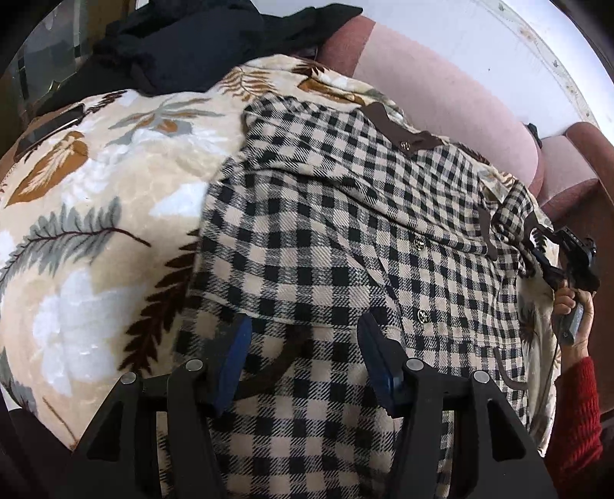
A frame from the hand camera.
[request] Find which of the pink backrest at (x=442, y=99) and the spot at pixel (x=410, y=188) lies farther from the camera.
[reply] the pink backrest at (x=442, y=99)
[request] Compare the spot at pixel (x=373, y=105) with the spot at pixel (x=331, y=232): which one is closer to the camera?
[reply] the spot at pixel (x=331, y=232)
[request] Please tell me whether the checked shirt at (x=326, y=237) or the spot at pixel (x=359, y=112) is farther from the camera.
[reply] the spot at pixel (x=359, y=112)
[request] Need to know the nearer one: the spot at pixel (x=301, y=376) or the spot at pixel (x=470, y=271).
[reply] the spot at pixel (x=301, y=376)
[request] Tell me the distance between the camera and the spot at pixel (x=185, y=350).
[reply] 11.4 cm
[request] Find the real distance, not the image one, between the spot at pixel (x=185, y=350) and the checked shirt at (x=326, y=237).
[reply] 12.7 cm
